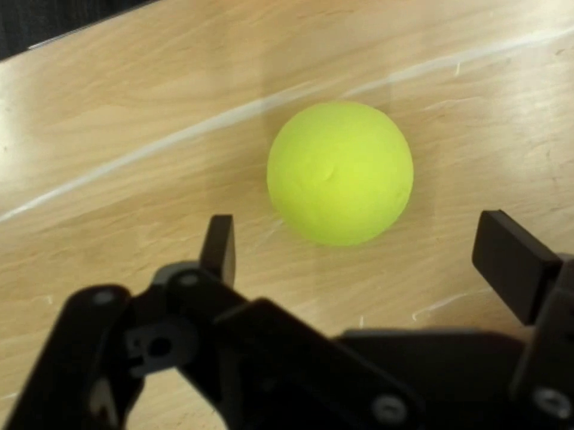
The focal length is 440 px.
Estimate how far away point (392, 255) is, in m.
0.229
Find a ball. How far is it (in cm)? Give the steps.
Pixel: (339, 174)
Edge pixels: (266, 173), (414, 173)
Size in pixels = 414 - 266 = 148 px
True size ~ 5.8 cm
Depth = focal length * true size / size in pixels = 440 * 5.8 / 148 = 17.2 cm
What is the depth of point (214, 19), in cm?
19.1
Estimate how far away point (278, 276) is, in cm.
22.9
